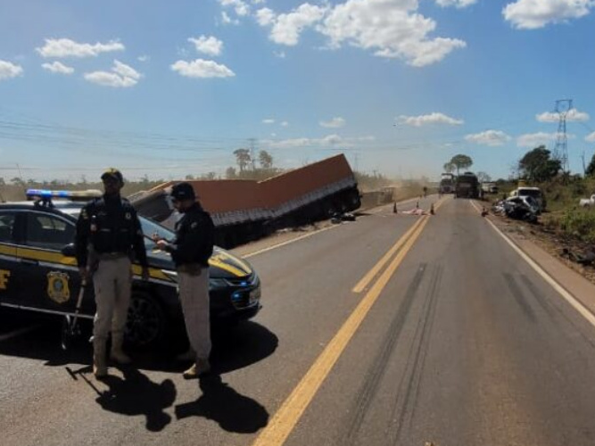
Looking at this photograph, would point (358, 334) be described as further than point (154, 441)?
Yes

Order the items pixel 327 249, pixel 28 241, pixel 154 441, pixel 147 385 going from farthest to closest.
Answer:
pixel 327 249
pixel 28 241
pixel 147 385
pixel 154 441

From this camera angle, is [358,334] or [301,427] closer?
[301,427]

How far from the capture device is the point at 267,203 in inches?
893

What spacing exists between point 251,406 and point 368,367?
4.86 feet

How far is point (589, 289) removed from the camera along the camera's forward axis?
430 inches

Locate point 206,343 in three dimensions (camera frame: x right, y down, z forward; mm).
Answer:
(-825, 1095, 5398)

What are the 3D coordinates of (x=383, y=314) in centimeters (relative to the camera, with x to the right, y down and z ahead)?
(113, 122, 808)

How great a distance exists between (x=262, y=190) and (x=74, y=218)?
16404 mm

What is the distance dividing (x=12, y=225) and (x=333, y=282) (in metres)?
5.65

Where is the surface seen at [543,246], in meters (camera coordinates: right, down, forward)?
(7.50, 0.72, 18.91)

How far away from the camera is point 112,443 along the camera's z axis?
3.95 meters

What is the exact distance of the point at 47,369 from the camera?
5.41 m

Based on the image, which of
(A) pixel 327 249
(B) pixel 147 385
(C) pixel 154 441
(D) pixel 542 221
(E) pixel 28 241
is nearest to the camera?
(C) pixel 154 441

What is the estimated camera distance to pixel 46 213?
6.33m

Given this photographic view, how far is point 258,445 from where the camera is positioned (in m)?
3.97

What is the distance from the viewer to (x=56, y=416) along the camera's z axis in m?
4.38

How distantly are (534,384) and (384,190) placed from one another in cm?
6727

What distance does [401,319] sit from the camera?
780cm

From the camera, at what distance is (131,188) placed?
184 feet

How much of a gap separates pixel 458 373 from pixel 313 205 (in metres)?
21.5

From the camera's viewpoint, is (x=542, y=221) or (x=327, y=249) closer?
(x=327, y=249)

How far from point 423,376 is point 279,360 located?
4.44 feet
